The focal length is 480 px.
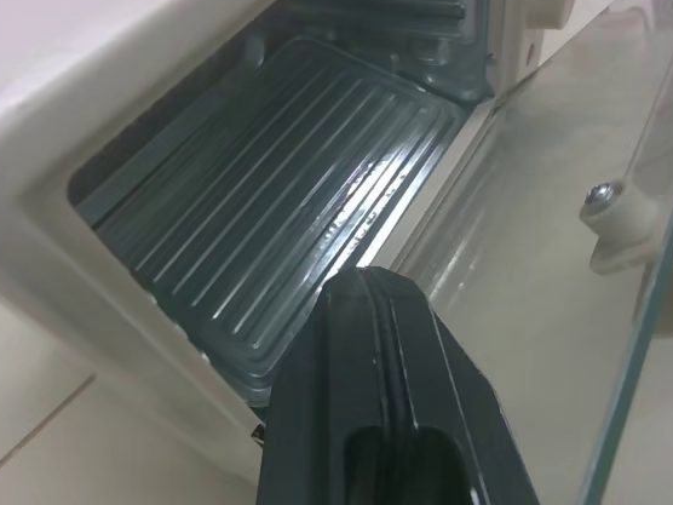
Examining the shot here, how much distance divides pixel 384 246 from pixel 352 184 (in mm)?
45

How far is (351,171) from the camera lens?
27.8cm

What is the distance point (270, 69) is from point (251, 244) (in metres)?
0.125

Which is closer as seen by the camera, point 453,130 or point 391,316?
point 391,316

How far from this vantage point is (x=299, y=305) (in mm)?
238

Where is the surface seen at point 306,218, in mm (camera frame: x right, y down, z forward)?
(-16, -19, 263)

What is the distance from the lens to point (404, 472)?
0.202ft

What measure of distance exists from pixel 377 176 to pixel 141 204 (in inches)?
5.29

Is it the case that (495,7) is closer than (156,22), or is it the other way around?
(156,22)

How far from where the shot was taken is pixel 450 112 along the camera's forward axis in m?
0.292

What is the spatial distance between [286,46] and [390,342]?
0.953 ft

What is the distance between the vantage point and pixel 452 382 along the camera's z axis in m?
0.064

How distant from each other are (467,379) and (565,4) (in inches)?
9.96

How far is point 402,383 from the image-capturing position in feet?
0.209

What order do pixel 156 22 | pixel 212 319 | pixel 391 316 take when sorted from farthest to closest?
1. pixel 212 319
2. pixel 156 22
3. pixel 391 316

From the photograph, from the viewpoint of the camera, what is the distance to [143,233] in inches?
10.28

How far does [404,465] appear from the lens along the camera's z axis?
0.061 m

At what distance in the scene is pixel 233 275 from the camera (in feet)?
0.811

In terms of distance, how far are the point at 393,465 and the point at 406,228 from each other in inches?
7.87

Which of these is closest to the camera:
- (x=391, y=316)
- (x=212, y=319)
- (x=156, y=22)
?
(x=391, y=316)

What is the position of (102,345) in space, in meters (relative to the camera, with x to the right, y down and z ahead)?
(-0.053, 0.021, 0.108)

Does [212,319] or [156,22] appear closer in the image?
[156,22]

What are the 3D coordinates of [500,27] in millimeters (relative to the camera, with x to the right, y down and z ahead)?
(86, -119, 251)
